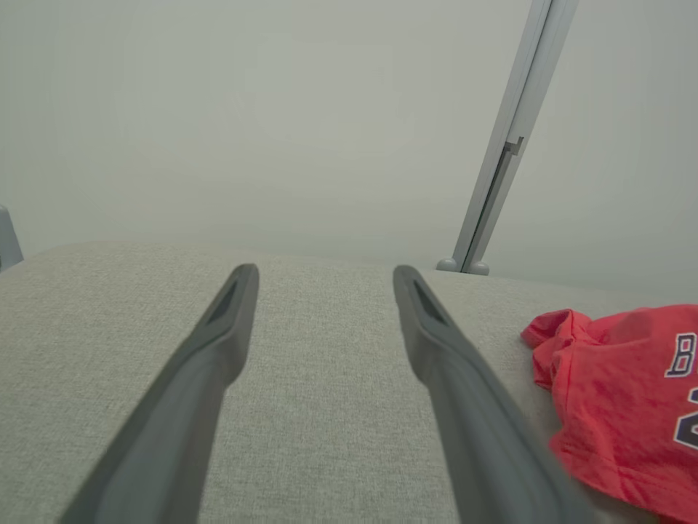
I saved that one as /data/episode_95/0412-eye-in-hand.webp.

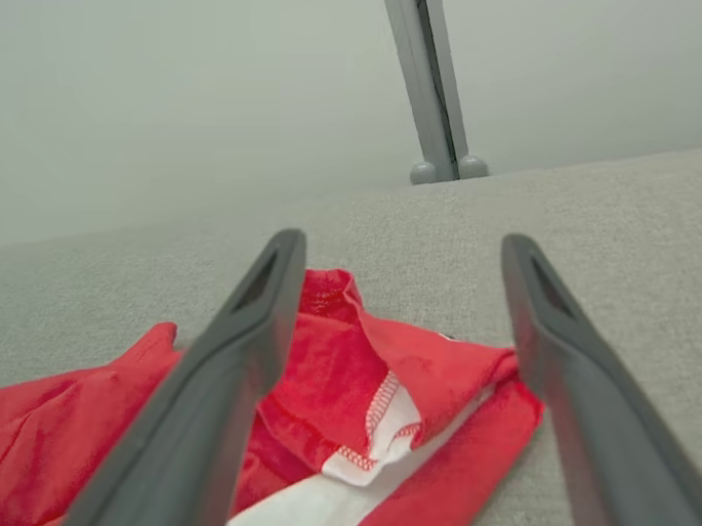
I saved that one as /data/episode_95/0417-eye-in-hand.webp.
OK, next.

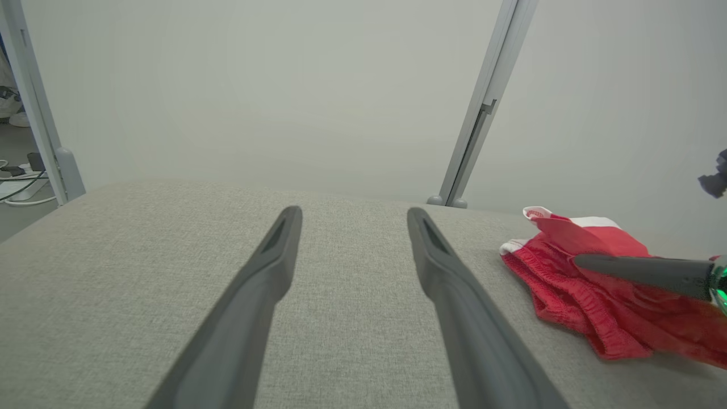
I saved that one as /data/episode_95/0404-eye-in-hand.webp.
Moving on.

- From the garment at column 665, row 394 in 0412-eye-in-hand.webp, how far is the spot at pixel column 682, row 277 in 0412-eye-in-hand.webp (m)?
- My estimate is 0.795 m.
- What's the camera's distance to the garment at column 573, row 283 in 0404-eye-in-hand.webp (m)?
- It's 0.242 m away.
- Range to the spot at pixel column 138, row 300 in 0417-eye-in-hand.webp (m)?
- That's 0.373 m.
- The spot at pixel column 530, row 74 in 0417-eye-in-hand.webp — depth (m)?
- Close to 0.572 m.
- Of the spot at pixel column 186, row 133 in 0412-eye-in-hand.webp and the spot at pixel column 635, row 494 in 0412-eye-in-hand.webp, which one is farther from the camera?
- Farther: the spot at pixel column 186, row 133 in 0412-eye-in-hand.webp
